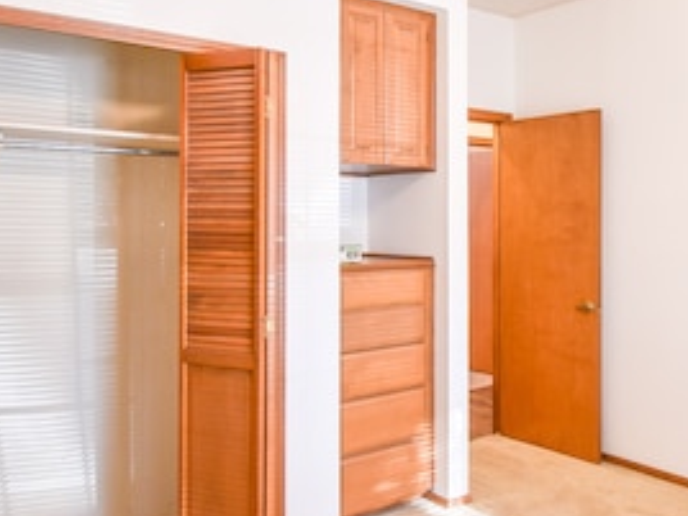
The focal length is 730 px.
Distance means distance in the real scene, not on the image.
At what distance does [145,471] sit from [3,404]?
2.11ft

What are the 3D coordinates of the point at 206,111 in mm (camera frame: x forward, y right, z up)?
(2780, -461, 534)

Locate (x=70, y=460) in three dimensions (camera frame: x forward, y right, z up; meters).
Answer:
(3.39, -1.06, -0.82)

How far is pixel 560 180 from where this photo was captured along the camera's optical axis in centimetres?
413

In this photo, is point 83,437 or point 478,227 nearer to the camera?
point 83,437

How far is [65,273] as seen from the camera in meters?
3.36

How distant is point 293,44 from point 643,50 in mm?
1927

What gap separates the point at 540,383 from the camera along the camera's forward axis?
4330 mm

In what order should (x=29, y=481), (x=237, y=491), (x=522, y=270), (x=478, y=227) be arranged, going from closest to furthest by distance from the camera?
(x=237, y=491), (x=29, y=481), (x=522, y=270), (x=478, y=227)

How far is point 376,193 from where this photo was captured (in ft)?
13.0

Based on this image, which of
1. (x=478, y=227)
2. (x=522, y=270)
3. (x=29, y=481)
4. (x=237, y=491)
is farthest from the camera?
(x=478, y=227)

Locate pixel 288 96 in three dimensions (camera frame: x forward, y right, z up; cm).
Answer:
(305, -20, 66)

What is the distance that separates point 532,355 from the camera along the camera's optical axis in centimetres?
438

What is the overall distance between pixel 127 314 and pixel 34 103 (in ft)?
3.10

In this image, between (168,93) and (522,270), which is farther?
(522,270)

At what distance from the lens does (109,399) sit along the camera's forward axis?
3.48 metres

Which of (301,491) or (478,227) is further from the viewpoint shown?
(478,227)

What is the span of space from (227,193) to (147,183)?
0.88 metres

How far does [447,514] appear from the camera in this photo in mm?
3450

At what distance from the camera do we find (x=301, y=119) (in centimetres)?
309

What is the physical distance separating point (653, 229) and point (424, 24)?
162cm

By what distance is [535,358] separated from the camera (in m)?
4.36

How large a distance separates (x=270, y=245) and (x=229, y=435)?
0.70 metres
